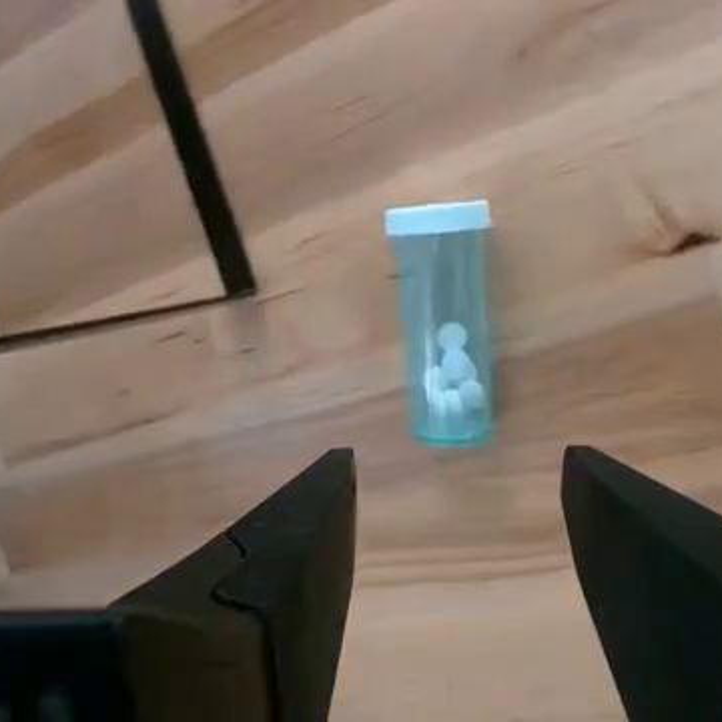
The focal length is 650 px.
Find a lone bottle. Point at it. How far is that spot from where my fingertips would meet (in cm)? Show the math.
Where the fingertips would meet: pixel (472, 472), depth ~ 10.9 cm
Lone bottle: pixel (440, 325), depth ~ 18.0 cm
Ahead = object depth - fingertip depth = 18.0 - 10.9 = 7.1 cm
Right of the fingertips ~ -0.2 cm
Down from the fingertips ~ -2.8 cm
Distance = sqrt(ahead**2 + right**2 + down**2) = sqrt(7.1**2 + (-0.2)**2 + (-2.8)**2) = 7.6 cm
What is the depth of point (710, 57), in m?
0.155
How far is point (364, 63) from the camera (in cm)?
18.4
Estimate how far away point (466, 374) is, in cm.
18.0
